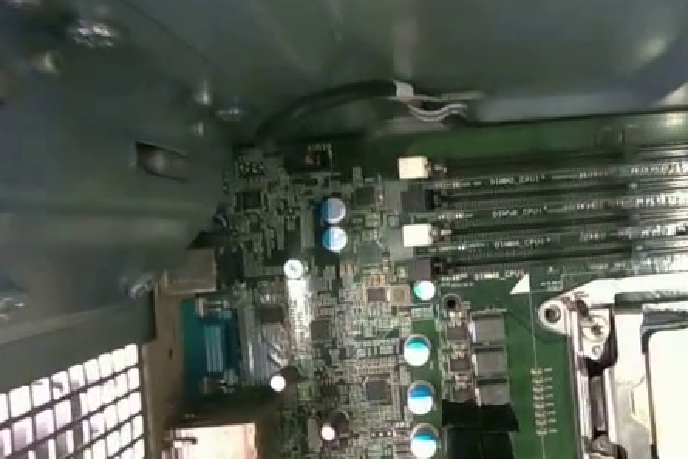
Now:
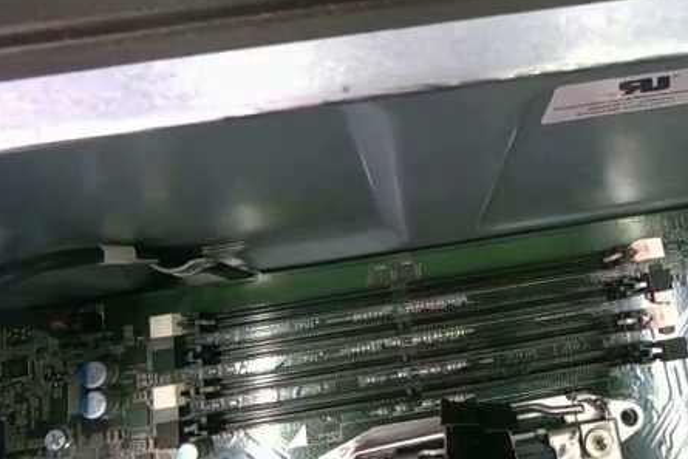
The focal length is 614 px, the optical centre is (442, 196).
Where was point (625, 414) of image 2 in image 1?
out of view
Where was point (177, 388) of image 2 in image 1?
[427, 228]
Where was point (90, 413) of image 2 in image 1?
[332, 246]
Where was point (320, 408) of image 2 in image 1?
[543, 259]
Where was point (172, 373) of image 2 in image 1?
[419, 214]
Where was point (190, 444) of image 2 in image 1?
[428, 281]
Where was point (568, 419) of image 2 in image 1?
out of view
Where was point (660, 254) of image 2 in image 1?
out of view
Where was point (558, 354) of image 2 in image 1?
out of view
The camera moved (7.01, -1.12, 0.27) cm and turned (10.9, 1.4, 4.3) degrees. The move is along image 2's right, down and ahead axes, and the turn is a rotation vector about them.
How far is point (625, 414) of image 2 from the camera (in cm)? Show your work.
Same point in image 1: out of view, so can't triangulate
Depth by eye ≈ 19.5 cm
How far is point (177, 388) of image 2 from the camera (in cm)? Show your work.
Same point in image 1: (427, 228)
Lens distortion: small
Without the rotation = (427, 228) rotated by (-10.9, -1.4, -4.3) degrees = (418, 349)
Shift in x = 418 - 177 = 241 px
Pixels from centre = 418 - 442 = -24 px
Depth = (focal length · move right - pixels from centre · move ahead) / shift = (614 · 7.01 - (-24) · 0.27) / 241 = (4304.14 - (-6.48)) / 241 = 4310.62 / 241 = 17.9 cm
